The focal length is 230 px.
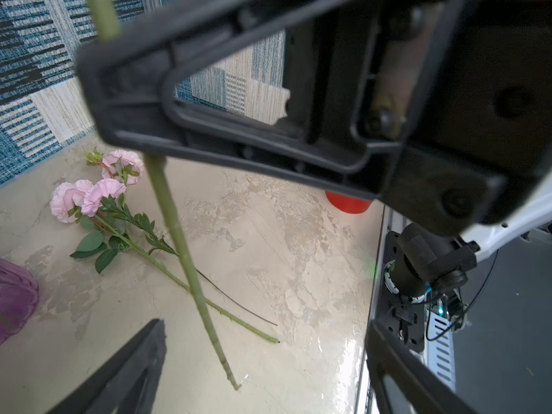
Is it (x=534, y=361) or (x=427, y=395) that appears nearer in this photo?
(x=427, y=395)

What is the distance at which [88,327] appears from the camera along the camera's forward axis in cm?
32.0

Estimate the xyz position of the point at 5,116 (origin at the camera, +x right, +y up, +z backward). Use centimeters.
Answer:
(-53.4, 16.8, -43.0)

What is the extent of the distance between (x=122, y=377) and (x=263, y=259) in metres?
0.362

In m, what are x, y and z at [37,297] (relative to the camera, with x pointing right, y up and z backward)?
(-0.343, -0.121, -0.322)

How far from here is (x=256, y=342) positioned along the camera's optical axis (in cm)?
34.2

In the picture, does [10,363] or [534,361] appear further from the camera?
[534,361]

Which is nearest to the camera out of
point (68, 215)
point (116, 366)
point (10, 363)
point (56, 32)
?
point (116, 366)

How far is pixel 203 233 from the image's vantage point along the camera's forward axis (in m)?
0.436

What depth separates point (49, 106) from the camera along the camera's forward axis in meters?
0.492

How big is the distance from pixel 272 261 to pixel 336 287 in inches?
4.68

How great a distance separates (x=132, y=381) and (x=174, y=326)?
31.2 centimetres

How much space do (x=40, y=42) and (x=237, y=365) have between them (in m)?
0.674

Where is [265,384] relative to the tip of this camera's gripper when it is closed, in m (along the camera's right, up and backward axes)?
(-0.011, -0.173, -0.217)

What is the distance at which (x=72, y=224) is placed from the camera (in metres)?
0.408

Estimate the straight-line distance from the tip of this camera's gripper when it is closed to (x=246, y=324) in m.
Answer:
0.281

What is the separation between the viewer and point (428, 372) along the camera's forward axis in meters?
0.077

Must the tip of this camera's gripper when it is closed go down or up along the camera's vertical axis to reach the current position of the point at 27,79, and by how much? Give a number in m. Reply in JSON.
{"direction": "up", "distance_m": 0.290}

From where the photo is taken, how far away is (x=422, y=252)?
0.336 m

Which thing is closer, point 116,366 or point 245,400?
point 116,366

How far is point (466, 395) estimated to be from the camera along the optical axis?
1.121 feet

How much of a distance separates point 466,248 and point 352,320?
18.6 cm

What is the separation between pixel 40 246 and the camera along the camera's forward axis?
0.376 meters

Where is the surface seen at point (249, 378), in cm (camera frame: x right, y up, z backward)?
(-3.6, -21.5, -31.5)

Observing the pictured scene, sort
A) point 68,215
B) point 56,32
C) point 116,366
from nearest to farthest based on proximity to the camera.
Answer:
point 116,366 < point 68,215 < point 56,32

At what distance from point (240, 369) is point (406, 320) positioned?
0.266 meters

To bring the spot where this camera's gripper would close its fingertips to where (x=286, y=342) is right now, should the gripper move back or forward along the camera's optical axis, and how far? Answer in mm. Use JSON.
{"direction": "forward", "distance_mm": 251}
